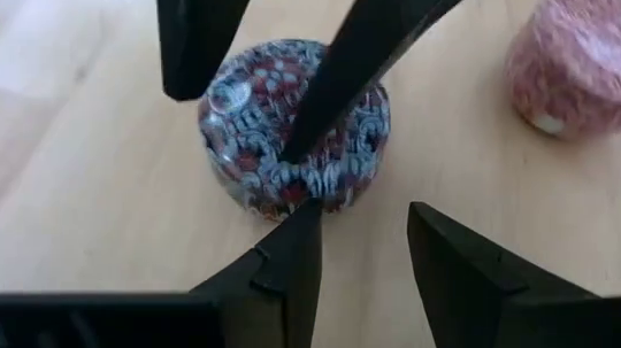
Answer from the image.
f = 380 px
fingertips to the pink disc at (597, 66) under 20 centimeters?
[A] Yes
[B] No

A

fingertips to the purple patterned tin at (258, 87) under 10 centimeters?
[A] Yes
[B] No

A

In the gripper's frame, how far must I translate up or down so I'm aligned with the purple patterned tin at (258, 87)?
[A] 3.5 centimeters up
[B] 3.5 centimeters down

A

